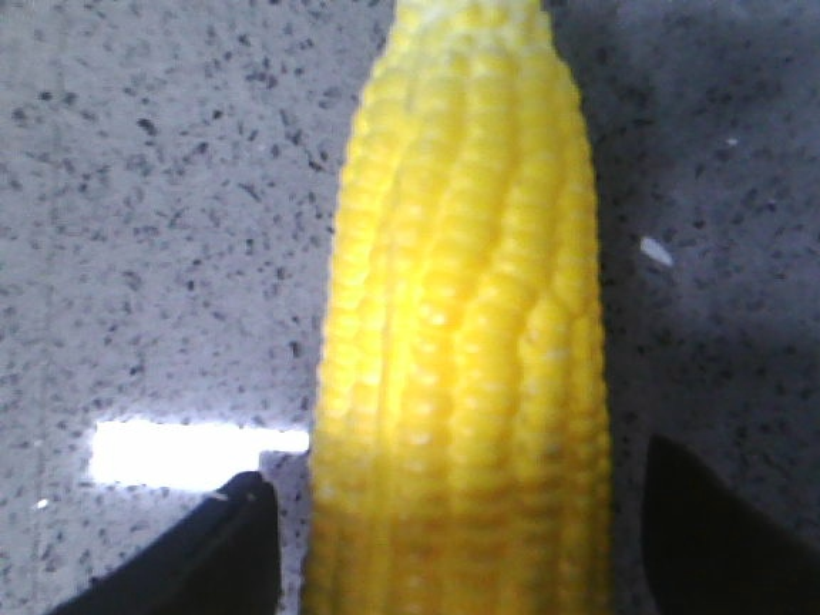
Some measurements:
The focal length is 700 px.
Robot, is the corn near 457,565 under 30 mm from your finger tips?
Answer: yes
